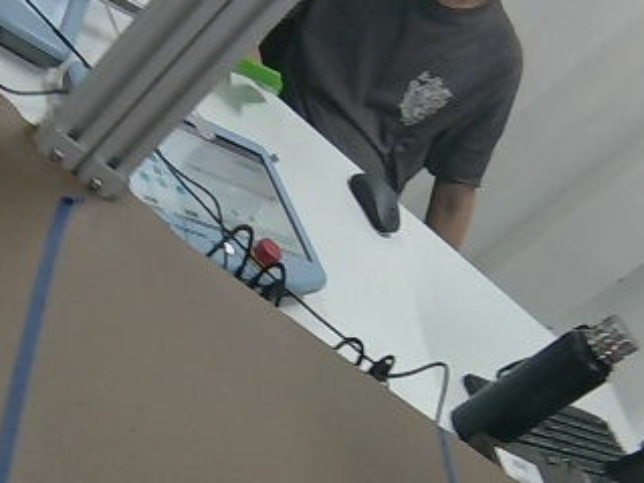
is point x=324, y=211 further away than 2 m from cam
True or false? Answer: false
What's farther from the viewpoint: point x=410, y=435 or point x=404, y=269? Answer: point x=404, y=269
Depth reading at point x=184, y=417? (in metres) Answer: roughly 0.569 m
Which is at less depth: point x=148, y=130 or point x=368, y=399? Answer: point x=148, y=130
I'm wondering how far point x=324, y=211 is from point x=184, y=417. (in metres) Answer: roughly 0.716 m
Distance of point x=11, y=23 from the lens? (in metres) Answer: roughly 0.885 m
